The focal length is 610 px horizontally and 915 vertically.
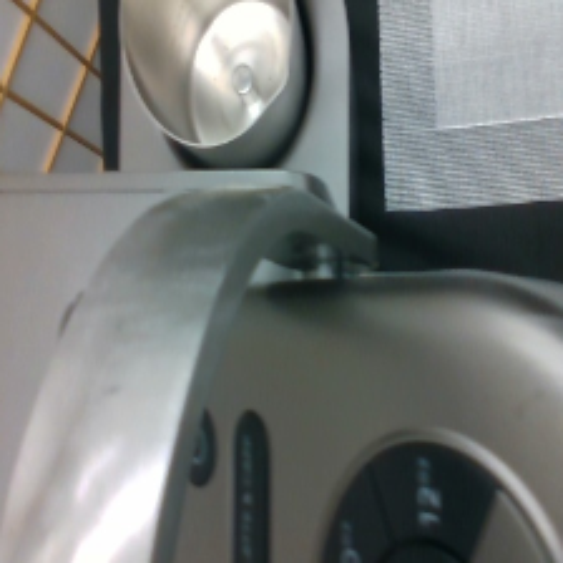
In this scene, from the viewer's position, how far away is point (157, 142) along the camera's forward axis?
0.380m

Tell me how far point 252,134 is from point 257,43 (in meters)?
0.100

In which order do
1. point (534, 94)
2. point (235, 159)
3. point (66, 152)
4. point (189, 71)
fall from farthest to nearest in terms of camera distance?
1. point (66, 152)
2. point (534, 94)
3. point (189, 71)
4. point (235, 159)

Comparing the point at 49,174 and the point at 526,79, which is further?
the point at 526,79

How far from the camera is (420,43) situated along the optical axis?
488 mm

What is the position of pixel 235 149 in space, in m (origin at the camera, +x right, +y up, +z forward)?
(-0.030, 0.048, 0.331)

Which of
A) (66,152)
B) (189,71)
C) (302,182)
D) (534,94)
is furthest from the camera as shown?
(66,152)

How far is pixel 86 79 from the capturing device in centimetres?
83.7

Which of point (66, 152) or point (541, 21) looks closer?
point (541, 21)

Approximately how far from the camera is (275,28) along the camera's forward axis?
0.403 metres

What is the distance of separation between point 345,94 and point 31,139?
1.848 feet

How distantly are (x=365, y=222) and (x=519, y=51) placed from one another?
0.473 ft

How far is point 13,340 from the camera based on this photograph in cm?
23.9

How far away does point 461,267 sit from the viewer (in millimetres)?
471

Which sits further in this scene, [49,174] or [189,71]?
[189,71]

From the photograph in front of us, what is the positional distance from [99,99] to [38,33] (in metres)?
0.138

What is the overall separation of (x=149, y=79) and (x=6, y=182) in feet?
0.445

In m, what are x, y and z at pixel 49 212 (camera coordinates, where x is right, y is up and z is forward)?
(-0.093, 0.018, 0.239)

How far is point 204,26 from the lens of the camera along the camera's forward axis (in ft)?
1.363

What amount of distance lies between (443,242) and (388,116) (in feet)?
0.259

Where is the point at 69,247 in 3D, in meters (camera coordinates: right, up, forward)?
(-0.084, 0.009, 0.236)

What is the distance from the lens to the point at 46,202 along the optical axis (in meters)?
0.239

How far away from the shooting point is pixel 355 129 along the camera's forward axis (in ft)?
1.429
